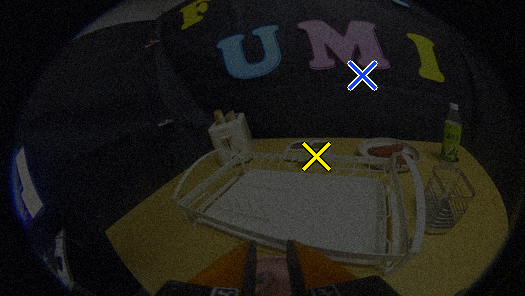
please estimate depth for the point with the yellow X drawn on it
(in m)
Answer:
0.383m.
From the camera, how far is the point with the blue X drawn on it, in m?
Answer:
0.561m.
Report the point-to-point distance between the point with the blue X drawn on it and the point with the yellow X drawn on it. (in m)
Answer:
0.490m.
